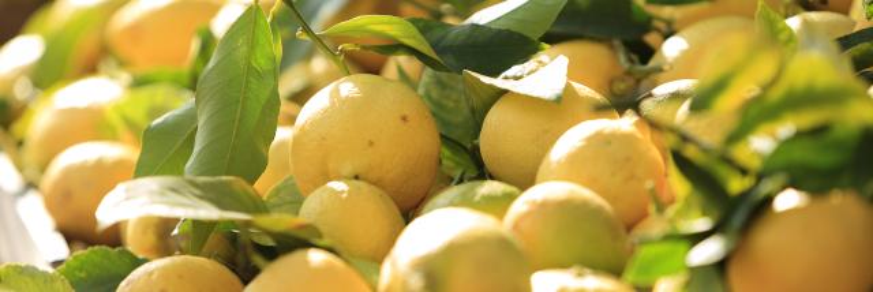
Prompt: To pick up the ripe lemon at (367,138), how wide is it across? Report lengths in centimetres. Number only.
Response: 6.6

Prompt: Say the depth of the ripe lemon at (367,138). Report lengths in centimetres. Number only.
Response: 82.3

